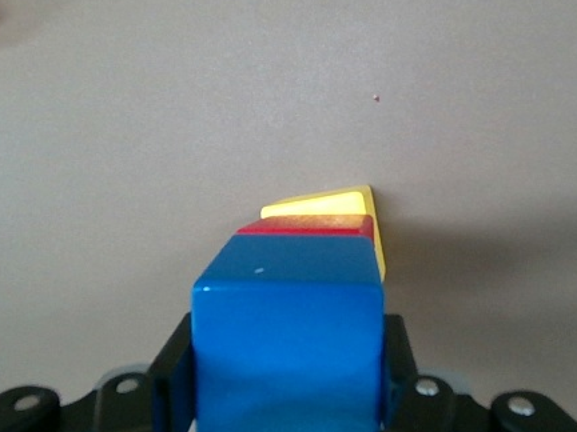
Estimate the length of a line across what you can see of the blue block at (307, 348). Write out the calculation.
Real span ≈ 4.8 cm
Edges: (194, 348), (381, 348)
Span in the image = 381 - 194 = 187 px
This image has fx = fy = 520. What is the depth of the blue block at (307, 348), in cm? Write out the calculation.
Distance = focal length * real span / span in the image = 520 * 4.8 / 187 = 13.3 cm
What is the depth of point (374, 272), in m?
0.139
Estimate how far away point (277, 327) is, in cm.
13.0
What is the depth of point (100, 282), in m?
0.312
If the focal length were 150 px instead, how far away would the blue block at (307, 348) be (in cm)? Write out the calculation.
Distance = focal length * real span / span in the image = 150 * 4.8 / 187 = 3.9 cm
